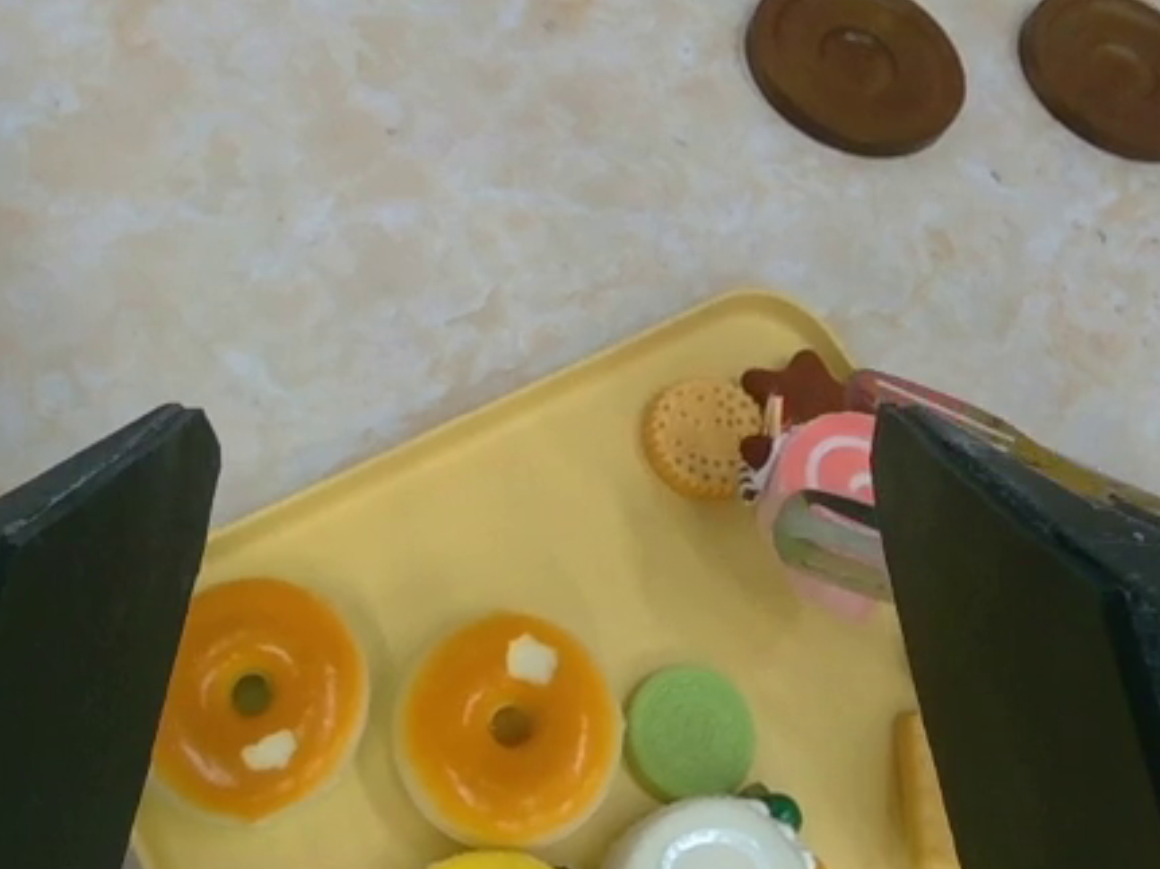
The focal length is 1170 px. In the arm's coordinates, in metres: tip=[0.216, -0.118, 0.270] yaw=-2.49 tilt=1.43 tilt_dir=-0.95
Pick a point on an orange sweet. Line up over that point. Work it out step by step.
Orange sweet: pixel (270, 673)
Where the gripper would land: (383, 778)
Gap right in the picture ≈ -0.037 m
Gap up in the picture ≈ 0.023 m
Picture right, in the arm's axes = (cos(yaw), sin(yaw)) = (cos(-2.49), sin(-2.49)) = (-0.795, -0.606)
Picture up, in the arm's axes = (-sin(yaw), cos(yaw)) = (0.606, -0.795)
Move = gap right × picture right + gap up × picture up = -0.037 × (-0.795, -0.606) + 0.023 × (0.606, -0.795) = (0.043, 0.004) m
Goal = tip + move = (0.216, -0.118) + (0.043, 0.004) = (0.259, -0.114) m
Length of the move = √(0.043² + 0.004²) = 0.043 m
Lined up before moving (within 0.02 m)? 0.043 ≥ 0.02, so no
